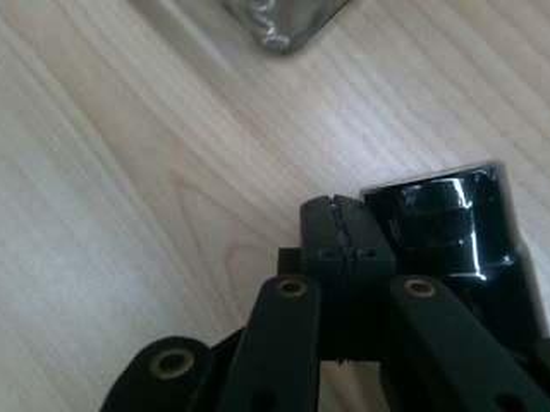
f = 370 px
Q: Estimate, in the real 3D scene, the distance from the glossy black cylinder near 454,232 to the point at 198,218. Report lengths in cm. No need to be exact. Use a full sentence.
A: The distance from the glossy black cylinder near 454,232 to the point at 198,218 is 8 centimeters.
Q: quick q: the glossy black cylinder near 454,232 under 3 centimeters from the cam? Return a boolean.
A: False
Q: How far would I have to move to get from the point at 425,160 to the point at 303,59 in a straight line in cm? No need to be exact. Use a full sentence.
A: The distance of the point at 425,160 from the point at 303,59 is about 5 centimeters.
